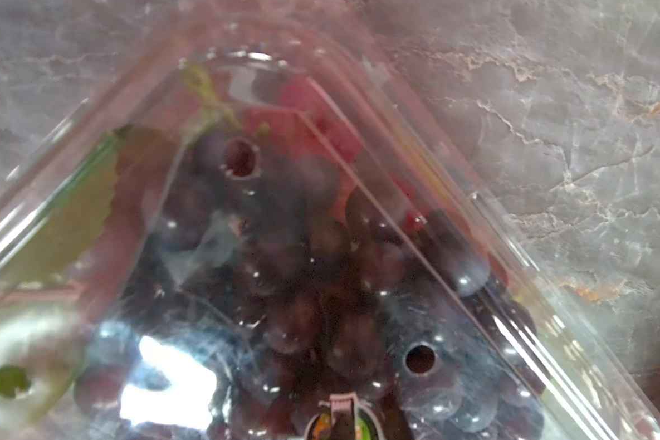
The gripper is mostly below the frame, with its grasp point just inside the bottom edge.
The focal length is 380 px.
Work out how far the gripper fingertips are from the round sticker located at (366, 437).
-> 0.2 centimeters
